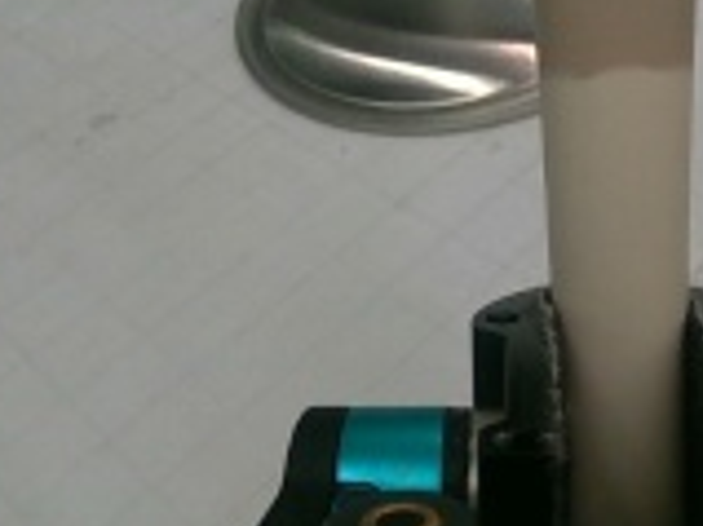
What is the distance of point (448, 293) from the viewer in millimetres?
235

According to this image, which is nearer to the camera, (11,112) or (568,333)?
(568,333)

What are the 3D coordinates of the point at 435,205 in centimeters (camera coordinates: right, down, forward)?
(2.3, -1.5, 25.8)

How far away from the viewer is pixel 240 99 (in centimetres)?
31.0

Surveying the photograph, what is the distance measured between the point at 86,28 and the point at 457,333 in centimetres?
20.1

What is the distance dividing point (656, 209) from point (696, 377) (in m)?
0.017

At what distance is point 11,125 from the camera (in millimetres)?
330

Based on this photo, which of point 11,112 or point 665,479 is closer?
point 665,479

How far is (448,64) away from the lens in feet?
0.940

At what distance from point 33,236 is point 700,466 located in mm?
237

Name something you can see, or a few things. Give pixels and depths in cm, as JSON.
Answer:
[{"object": "utensil", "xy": [616, 205], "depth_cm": 8.6}]

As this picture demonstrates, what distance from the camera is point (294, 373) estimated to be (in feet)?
0.759

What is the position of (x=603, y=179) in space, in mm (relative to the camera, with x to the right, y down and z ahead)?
(23, -8, 86)

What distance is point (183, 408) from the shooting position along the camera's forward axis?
23.3cm

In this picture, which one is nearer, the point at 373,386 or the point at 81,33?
the point at 373,386

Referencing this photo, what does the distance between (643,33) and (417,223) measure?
0.572ft

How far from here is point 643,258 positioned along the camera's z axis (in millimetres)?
88

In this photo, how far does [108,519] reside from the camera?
0.217m
